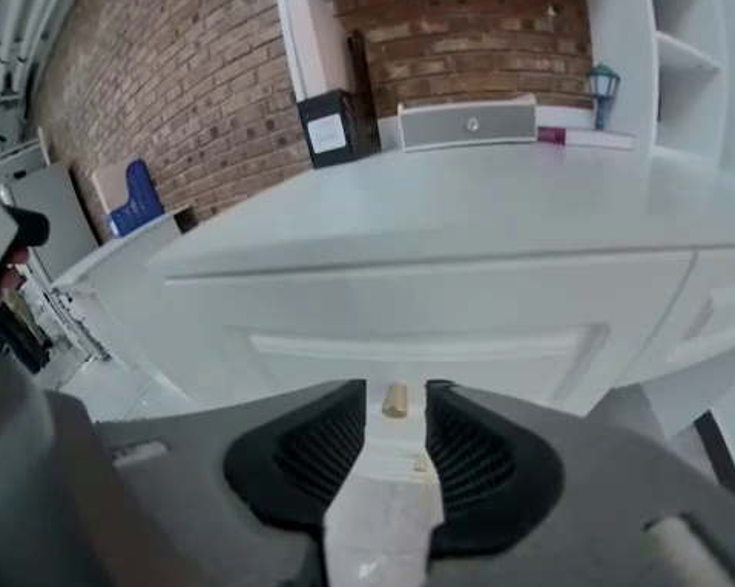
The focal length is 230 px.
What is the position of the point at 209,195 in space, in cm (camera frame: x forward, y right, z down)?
(86.5, -69.8, -40.2)

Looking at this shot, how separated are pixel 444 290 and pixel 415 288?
1.4 centimetres

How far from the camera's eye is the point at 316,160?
37.9 cm

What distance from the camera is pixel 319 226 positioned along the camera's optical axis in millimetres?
120

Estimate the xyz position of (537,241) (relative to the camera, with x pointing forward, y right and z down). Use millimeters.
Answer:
(79, 71, -20)

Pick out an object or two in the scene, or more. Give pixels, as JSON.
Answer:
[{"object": "drawer knob", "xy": [395, 400]}]

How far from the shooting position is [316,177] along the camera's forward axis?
0.302 metres

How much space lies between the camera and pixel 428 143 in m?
0.337

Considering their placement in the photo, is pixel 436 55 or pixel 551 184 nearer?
pixel 551 184

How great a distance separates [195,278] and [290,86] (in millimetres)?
755

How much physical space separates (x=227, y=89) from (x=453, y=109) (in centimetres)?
80.9

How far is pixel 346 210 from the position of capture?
5.22 inches

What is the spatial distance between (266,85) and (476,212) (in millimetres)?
870

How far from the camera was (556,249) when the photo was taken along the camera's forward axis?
0.078 metres

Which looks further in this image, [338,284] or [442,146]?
[442,146]

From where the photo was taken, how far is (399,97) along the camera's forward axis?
1.696 ft

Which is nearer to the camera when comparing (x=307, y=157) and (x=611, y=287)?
(x=611, y=287)

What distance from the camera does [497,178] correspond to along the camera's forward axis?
0.139 meters
